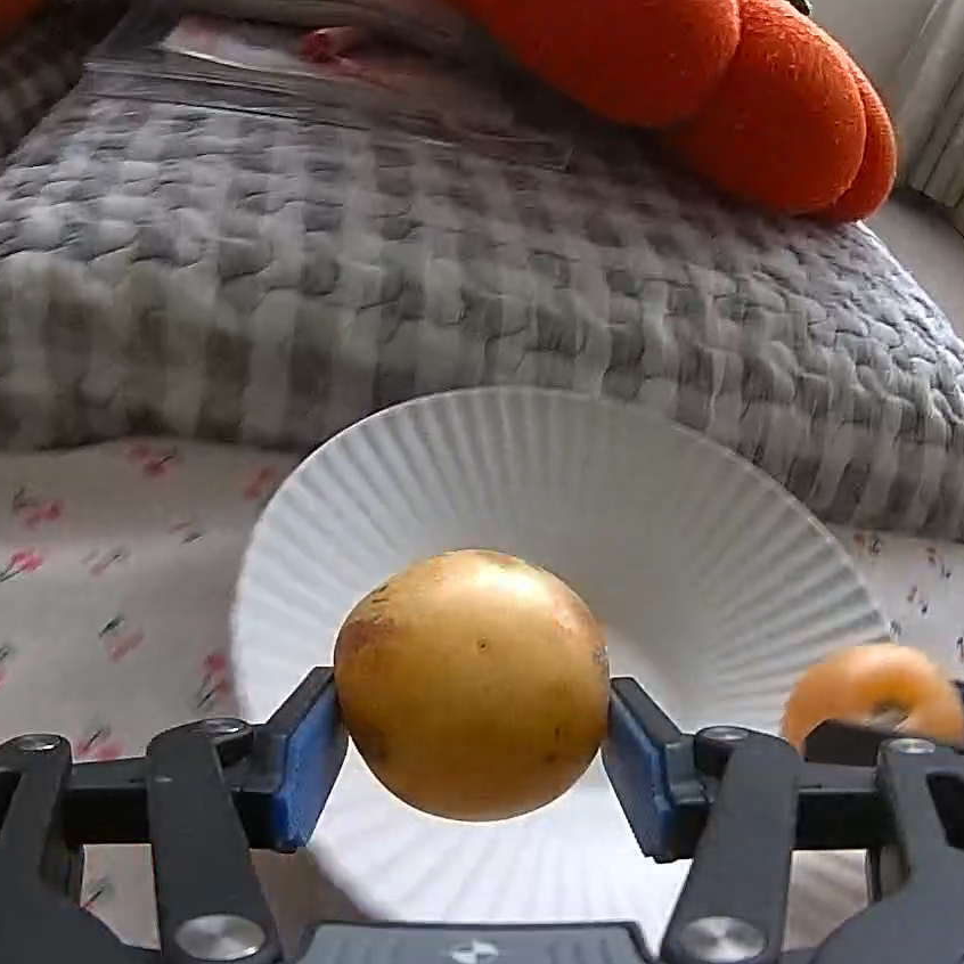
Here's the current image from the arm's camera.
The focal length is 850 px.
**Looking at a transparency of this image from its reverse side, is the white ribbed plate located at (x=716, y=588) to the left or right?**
Left.

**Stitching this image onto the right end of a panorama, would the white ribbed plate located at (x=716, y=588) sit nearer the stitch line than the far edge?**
No.

